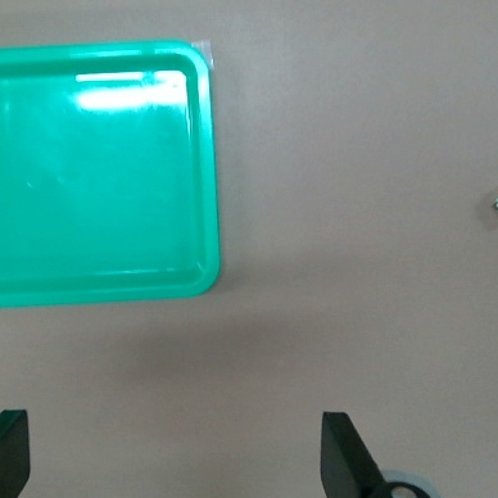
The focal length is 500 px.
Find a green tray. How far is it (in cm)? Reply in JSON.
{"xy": [50, 294], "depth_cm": 52.9}
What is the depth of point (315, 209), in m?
0.55
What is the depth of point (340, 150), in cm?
53.7
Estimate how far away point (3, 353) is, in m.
0.57
